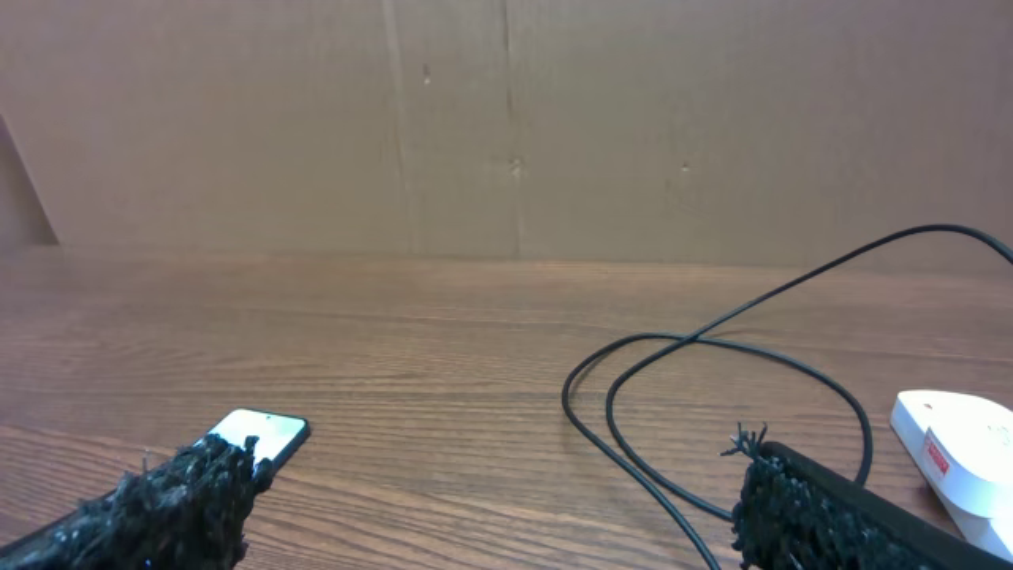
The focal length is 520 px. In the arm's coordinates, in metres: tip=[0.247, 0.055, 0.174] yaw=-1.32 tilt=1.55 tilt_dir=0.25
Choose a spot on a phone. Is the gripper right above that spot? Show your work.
Phone: at (282, 429)
Going straight down, the gripper lands: below the picture
Error right in the picture ≈ -0.176 m
Error up in the picture ≈ 0.221 m
Picture right, in the arm's axes = (cos(yaw), sin(yaw)) = (cos(-1.32), sin(-1.32)) = (0.248, -0.969)
Picture up, in the arm's axes = (-sin(yaw), cos(yaw)) = (0.969, 0.248)
Move = error right × picture right + error up × picture up = -0.176 × (0.248, -0.969) + 0.221 × (0.969, 0.248) = (0.171, 0.225) m
New position = tip + move = (0.247, 0.055) + (0.171, 0.225) = (0.418, 0.280) m
Length of the move = √(0.171² + 0.225²) = 0.283 m
Lined up (within 0.02 m)? 0.283 ≥ 0.02, so no
